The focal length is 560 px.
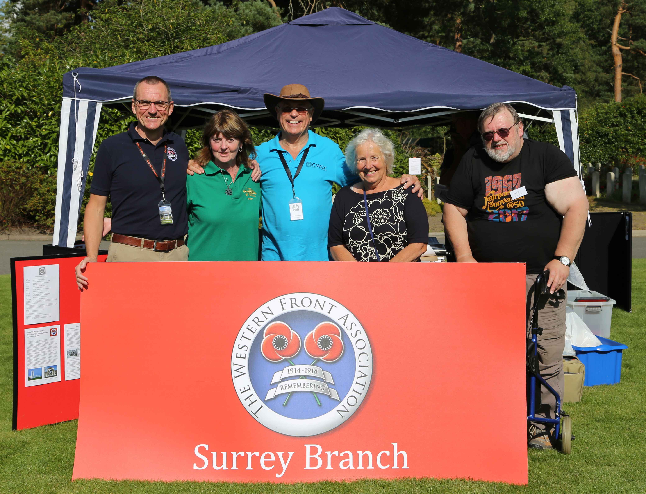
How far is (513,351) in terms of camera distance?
278 cm

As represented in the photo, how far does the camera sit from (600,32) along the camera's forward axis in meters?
44.2

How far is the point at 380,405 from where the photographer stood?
2771mm

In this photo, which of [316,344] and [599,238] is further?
[599,238]

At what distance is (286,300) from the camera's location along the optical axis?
2.81m

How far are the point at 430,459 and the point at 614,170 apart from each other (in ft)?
68.9

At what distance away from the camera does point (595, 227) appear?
22.5 feet

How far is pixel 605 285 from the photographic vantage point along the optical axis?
271 inches

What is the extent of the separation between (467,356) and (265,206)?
1.54m

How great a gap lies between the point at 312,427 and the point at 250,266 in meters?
0.85

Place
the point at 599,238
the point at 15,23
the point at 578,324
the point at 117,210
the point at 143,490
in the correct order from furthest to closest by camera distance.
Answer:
1. the point at 15,23
2. the point at 599,238
3. the point at 578,324
4. the point at 117,210
5. the point at 143,490

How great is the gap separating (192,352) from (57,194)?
2.50 meters

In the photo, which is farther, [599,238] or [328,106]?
[599,238]

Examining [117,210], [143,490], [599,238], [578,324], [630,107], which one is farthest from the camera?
[630,107]

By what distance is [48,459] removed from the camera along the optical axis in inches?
124

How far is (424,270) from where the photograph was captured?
2797 mm

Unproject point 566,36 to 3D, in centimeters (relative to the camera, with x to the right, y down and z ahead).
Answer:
(1224, -1061, 2830)

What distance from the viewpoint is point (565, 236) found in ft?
10.1

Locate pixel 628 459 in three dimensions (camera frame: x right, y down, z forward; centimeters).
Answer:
(170, 119, 313)

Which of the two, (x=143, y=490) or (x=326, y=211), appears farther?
(x=326, y=211)

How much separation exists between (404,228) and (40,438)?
254 cm

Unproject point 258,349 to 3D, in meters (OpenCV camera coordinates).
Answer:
(-0.32, 0.51, 2.80)

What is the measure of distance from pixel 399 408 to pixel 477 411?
380 millimetres
